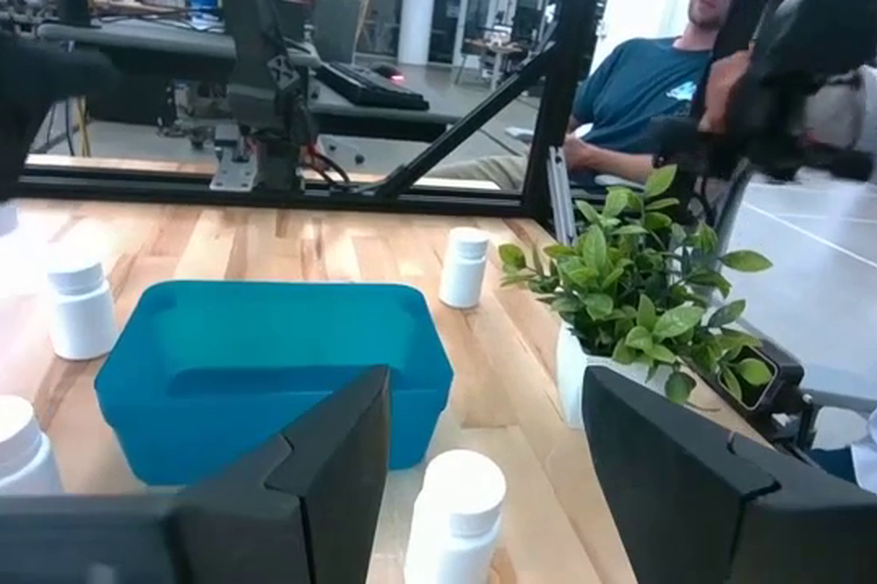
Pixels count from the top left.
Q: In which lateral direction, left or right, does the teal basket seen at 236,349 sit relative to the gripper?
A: Left
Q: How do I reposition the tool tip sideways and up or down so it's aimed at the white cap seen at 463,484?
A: 0.1 centimeters to the left / 9.9 centimeters down
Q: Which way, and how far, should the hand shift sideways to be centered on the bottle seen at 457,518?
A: 0.4 centimeters to the left
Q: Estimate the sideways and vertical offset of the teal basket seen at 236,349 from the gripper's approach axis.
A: 16.1 centimeters to the left / 11.1 centimeters down
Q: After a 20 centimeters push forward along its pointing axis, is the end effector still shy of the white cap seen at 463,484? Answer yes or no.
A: No
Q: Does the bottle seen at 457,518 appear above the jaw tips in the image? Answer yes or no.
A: No
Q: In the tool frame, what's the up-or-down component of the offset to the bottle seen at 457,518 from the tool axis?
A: 10.6 centimeters down
